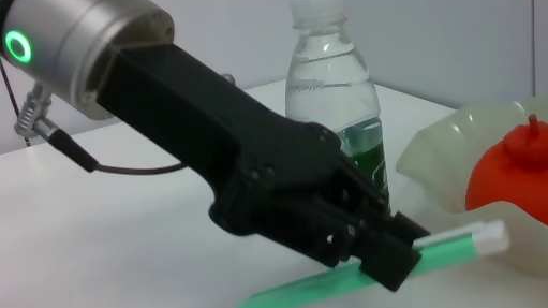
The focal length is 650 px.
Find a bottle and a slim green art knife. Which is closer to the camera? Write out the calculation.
Bottle: at (332, 98), depth ≈ 38.7 cm
Slim green art knife: at (289, 295), depth ≈ 32.8 cm
Compare the depths: 32.8 < 38.7
Closer: slim green art knife
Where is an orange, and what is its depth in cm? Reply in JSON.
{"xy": [532, 178], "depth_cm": 41.5}
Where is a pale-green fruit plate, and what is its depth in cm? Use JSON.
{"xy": [449, 150], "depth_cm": 49.3}
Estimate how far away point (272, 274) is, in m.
0.441
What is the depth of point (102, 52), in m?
0.280
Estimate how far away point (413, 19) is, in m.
0.733
